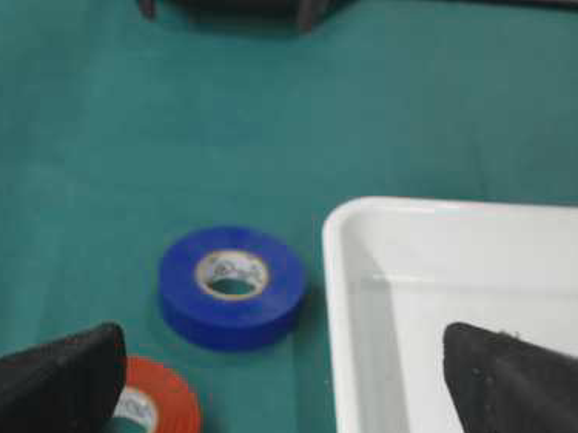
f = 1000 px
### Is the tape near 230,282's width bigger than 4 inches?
No.

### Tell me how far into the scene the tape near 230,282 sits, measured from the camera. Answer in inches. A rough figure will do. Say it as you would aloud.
Twenty inches.

